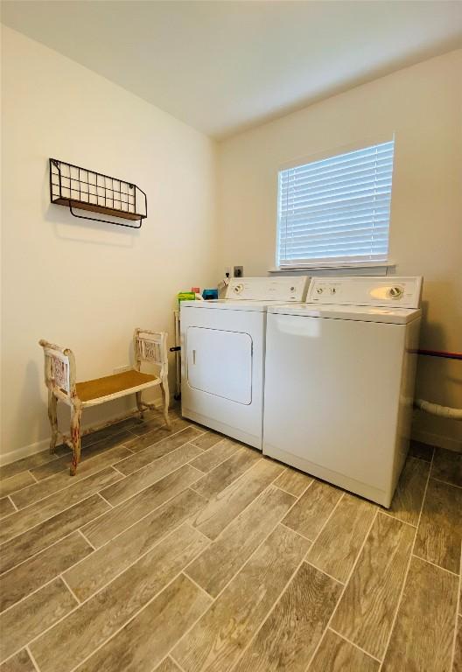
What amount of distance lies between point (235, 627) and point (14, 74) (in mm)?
2632

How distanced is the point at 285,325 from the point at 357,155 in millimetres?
1386

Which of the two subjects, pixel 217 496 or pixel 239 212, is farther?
pixel 239 212

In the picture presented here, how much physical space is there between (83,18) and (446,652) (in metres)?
2.92

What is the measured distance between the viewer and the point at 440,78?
5.52 ft

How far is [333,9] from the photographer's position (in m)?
1.42

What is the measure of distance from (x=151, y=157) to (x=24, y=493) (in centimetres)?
232

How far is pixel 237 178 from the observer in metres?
2.66

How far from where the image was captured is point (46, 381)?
1.73m

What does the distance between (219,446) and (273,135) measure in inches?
95.9

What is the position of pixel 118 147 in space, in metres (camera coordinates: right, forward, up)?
(-0.78, 2.02, 1.31)

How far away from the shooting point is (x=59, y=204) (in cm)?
176

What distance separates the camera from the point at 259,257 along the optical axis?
257cm

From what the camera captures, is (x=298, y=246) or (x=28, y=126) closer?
(x=28, y=126)

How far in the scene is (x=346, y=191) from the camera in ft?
6.81

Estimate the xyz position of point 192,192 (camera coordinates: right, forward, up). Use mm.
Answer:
(-338, 2586, 1277)

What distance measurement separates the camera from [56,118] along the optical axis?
1.72 m

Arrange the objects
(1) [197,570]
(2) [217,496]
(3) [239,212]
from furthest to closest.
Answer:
1. (3) [239,212]
2. (2) [217,496]
3. (1) [197,570]

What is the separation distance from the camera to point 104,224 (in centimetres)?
201

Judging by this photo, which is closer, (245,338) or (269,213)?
(245,338)

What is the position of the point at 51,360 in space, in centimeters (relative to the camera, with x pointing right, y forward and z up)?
(-104, 169, -14)

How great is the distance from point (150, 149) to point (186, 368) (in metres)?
1.69

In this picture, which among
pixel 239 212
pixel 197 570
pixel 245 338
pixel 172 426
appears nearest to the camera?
pixel 197 570
